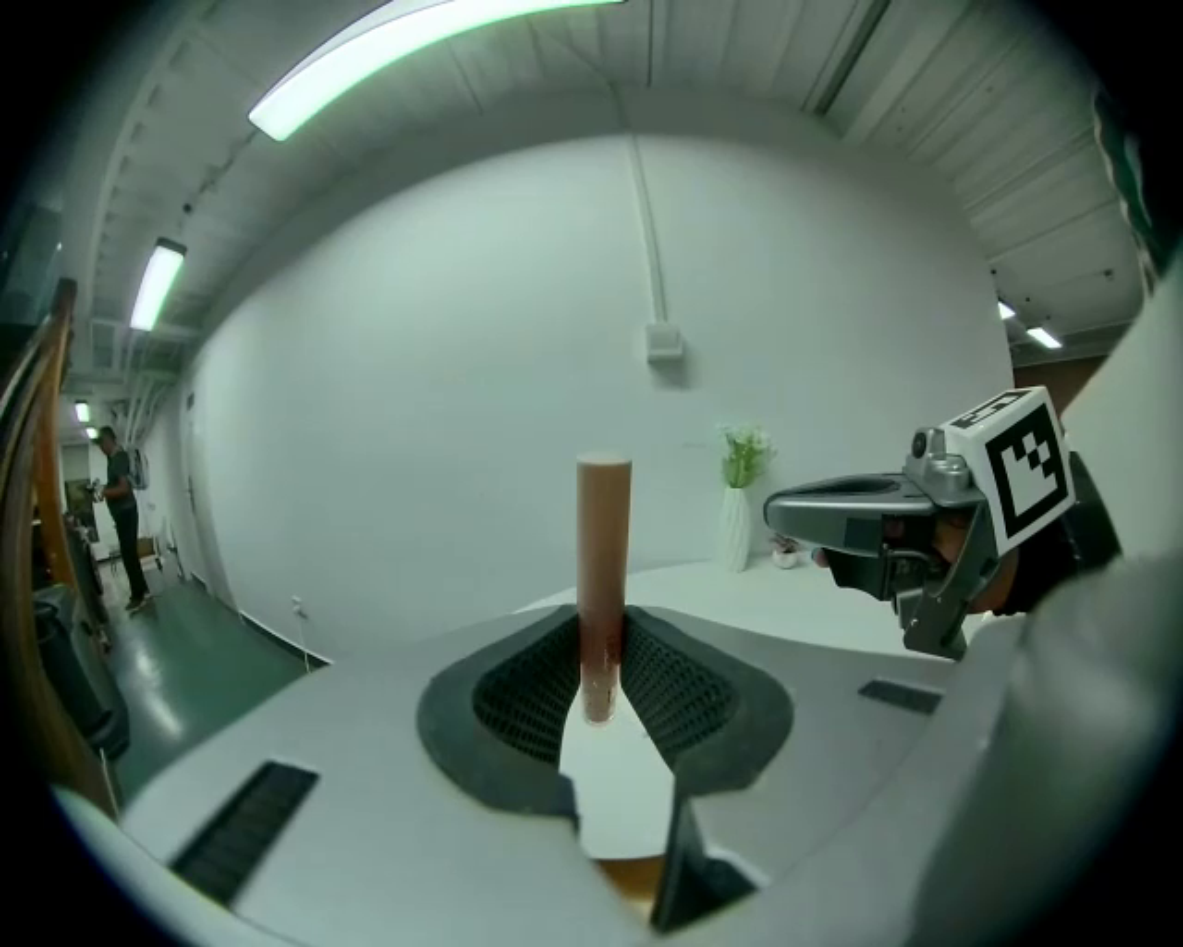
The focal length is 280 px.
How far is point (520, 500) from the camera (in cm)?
75.6
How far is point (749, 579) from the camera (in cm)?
59.1
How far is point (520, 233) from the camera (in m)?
0.681
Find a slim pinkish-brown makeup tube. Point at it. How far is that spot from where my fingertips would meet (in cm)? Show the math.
Where the fingertips would meet: pixel (614, 598), depth ≈ 11.0 cm
Slim pinkish-brown makeup tube: pixel (605, 553), depth ≈ 8.5 cm
Ahead = object depth − fingertip depth = 8.5 − 11.0 = -2.5 cm
Right of the fingertips ≈ -0.5 cm
Down from the fingertips ≈ -2.7 cm
Total distance = √(ahead² + right² + down²) = √((-2.5)² + (-0.5)² + (-2.7)²) = 3.7 cm
